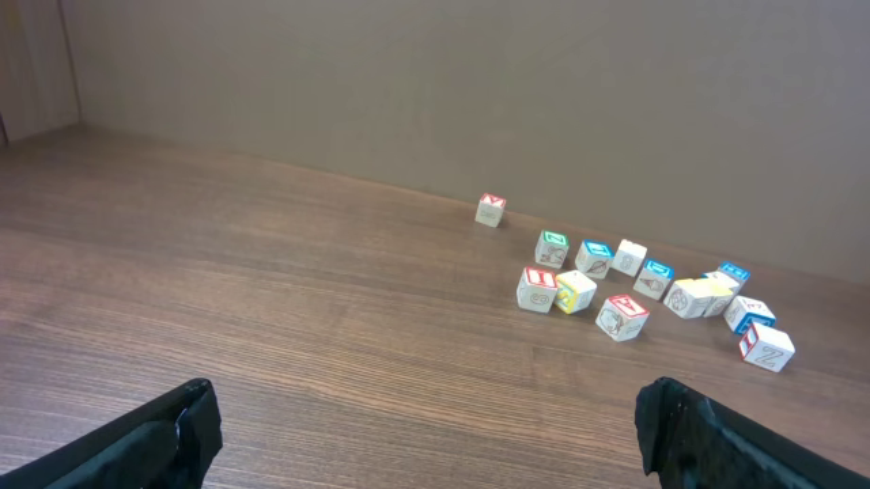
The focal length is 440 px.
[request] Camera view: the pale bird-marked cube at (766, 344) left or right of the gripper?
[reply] right
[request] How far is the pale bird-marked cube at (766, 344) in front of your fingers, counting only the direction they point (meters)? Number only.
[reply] 0.257
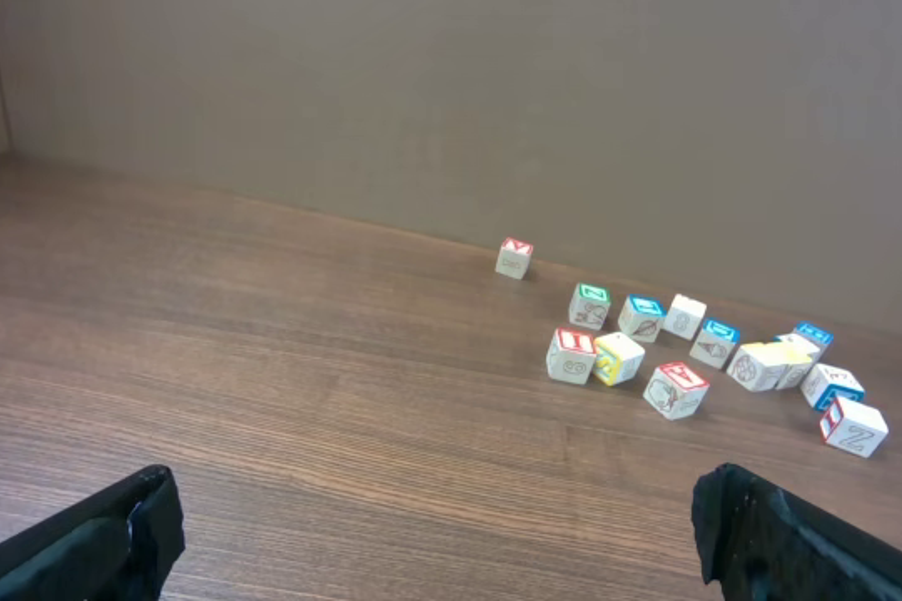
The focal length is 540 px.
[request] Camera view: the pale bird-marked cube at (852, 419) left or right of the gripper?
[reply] right
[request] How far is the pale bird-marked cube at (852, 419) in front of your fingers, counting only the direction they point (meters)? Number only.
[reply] 0.258
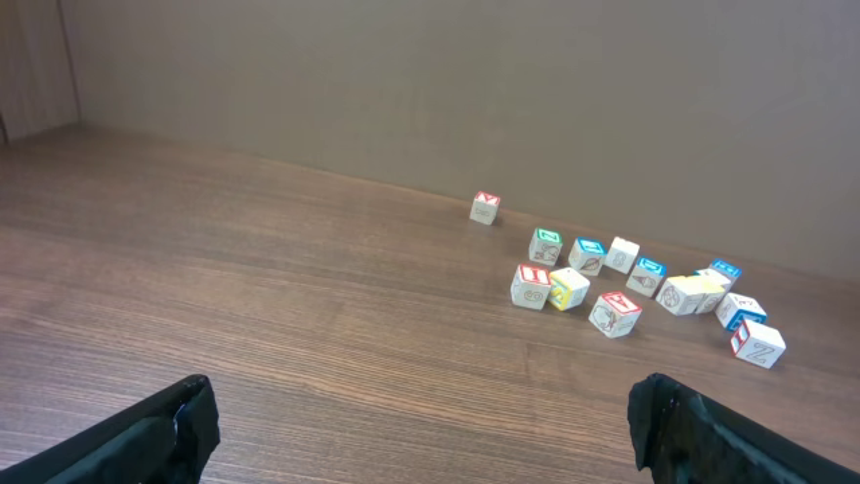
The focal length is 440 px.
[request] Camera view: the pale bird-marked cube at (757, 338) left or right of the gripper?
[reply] right
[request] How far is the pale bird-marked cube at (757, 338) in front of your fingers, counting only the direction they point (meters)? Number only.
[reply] 0.258
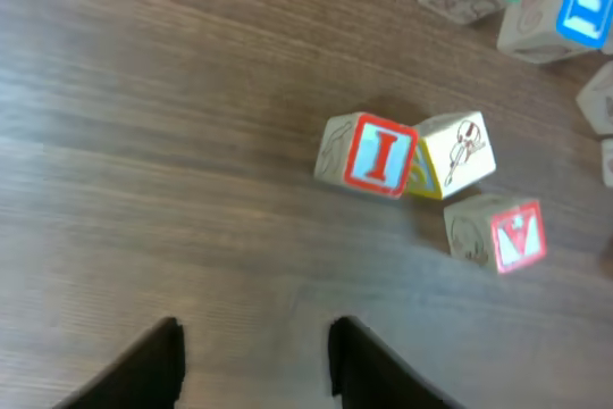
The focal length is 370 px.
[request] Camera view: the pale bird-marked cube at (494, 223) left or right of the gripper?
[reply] right
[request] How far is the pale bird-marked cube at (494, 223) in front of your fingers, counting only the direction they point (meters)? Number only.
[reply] 0.080
